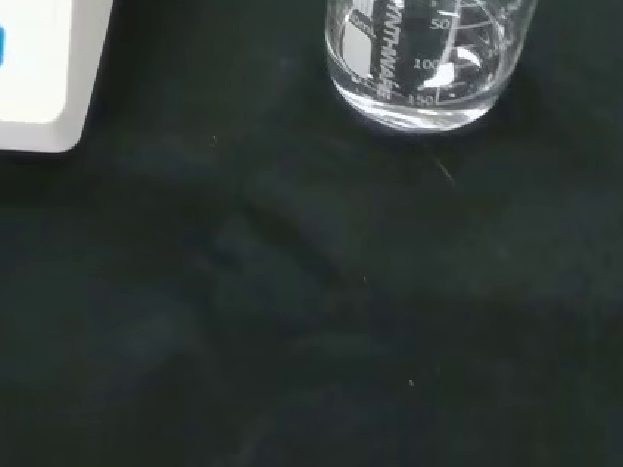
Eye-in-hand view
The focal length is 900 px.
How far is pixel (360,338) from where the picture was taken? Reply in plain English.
Close to 0.260 metres.

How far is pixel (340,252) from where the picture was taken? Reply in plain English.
Close to 0.273 metres.

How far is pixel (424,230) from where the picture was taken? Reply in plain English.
Close to 0.278 metres.

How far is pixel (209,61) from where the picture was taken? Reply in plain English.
Close to 0.308 metres.

